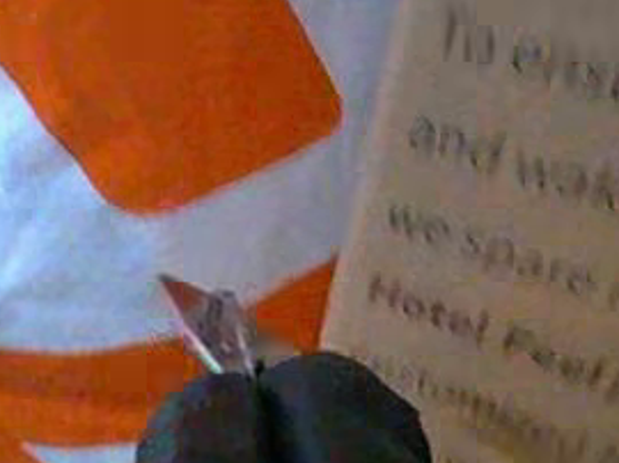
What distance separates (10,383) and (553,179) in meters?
0.141

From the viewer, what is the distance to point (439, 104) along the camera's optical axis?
12.2 cm

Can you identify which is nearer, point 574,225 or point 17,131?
point 574,225

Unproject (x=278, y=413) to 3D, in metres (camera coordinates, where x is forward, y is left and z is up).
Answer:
(0.085, 0.003, -0.017)

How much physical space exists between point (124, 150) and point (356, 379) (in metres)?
0.106

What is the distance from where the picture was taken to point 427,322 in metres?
0.141

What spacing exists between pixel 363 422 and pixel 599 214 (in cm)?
5.7

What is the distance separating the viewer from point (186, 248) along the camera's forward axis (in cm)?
20.1

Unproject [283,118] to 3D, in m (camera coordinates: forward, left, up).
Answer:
(0.193, 0.006, 0.023)

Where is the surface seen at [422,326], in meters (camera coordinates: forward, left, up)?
(0.142, -0.017, -0.014)

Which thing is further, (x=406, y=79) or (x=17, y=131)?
(x=17, y=131)

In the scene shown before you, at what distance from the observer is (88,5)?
0.169 meters

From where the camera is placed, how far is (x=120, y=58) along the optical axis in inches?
6.91

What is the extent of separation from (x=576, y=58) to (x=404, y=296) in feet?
0.143

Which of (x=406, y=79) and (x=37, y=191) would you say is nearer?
(x=406, y=79)

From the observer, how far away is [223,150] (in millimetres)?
192

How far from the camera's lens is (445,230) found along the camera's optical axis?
0.430 ft

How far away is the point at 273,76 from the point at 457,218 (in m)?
0.071

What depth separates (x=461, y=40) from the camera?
0.379 ft

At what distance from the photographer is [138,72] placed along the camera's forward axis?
0.178m

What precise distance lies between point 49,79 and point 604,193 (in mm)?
103
